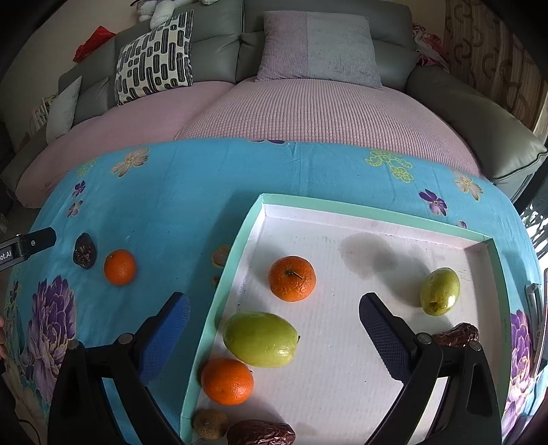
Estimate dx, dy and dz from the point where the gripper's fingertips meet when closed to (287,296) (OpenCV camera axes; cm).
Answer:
(0.9, 0.8, 2.2)

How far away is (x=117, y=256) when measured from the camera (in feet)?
0.555

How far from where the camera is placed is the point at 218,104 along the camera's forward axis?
446 mm

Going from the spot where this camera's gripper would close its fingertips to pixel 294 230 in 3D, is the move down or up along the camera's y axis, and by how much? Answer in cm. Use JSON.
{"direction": "up", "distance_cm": 4.1}

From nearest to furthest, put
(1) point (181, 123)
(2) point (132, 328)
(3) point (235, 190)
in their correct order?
(2) point (132, 328) → (3) point (235, 190) → (1) point (181, 123)

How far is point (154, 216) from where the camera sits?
229 mm

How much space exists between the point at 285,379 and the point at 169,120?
1.907ft

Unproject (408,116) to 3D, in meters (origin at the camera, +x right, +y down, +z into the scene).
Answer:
(0.327, -0.287, 0.369)

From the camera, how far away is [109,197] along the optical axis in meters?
0.257

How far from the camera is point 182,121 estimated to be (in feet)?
1.502

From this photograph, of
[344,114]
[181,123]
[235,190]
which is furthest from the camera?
[181,123]

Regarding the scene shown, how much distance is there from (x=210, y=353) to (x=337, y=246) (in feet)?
0.476

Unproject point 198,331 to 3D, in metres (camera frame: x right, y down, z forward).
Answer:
(-0.063, 0.081, 0.155)

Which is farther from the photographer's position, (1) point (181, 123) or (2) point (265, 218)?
(1) point (181, 123)

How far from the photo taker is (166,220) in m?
0.225

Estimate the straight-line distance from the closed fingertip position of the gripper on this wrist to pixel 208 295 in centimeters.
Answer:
7.5

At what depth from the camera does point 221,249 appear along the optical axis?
202 millimetres

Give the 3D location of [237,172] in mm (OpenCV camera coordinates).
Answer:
(-46, -82, 263)

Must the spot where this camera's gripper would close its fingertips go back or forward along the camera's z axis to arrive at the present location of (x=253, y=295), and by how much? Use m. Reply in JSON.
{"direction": "forward", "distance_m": 0.042}

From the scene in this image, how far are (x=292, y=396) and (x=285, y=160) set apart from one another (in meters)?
0.267

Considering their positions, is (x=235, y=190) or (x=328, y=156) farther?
(x=328, y=156)

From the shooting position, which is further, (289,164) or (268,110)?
(268,110)

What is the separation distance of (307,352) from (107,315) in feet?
0.660

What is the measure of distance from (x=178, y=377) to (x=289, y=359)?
0.313 ft

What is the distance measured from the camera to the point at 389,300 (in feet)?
0.521

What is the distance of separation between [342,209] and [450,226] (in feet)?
0.429

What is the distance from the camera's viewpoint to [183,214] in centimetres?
22.8
